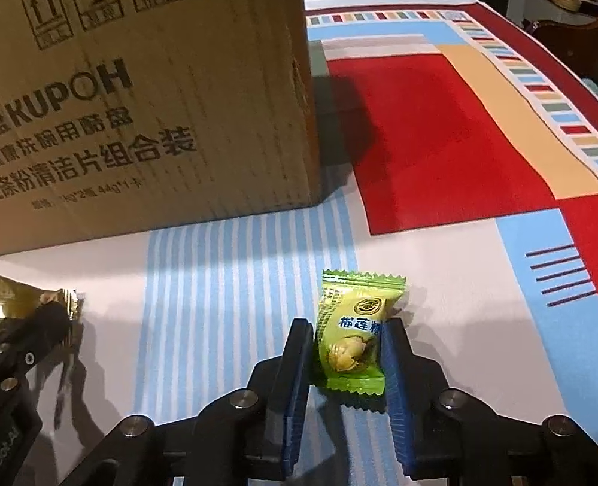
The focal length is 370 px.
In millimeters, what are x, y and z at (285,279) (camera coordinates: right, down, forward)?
(-6, 16, 158)

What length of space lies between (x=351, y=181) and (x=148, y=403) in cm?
14.2

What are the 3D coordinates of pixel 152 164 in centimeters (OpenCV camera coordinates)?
(-6.4, -3.3, 14.7)

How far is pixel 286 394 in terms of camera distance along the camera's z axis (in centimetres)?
8.1

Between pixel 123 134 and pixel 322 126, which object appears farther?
pixel 322 126

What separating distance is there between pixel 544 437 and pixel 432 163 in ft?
0.521

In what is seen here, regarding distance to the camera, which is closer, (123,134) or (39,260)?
(123,134)

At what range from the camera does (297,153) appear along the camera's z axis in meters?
0.149

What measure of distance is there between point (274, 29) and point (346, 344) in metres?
0.103

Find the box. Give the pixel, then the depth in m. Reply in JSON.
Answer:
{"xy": [131, 105], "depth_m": 0.123}

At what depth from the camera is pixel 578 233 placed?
14.6 cm

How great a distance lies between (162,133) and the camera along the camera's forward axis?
13.5 centimetres

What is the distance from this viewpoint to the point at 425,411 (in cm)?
7.1

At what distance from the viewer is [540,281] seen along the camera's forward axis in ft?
0.449

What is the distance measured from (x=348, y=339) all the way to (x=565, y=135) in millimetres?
205

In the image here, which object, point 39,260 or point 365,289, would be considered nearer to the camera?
point 365,289

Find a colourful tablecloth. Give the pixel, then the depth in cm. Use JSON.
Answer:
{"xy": [461, 152], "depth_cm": 19.1}

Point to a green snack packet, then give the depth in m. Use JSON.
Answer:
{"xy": [356, 314], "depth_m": 0.119}

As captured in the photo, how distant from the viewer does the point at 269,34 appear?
0.348 ft

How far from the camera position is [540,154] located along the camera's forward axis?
18.2cm
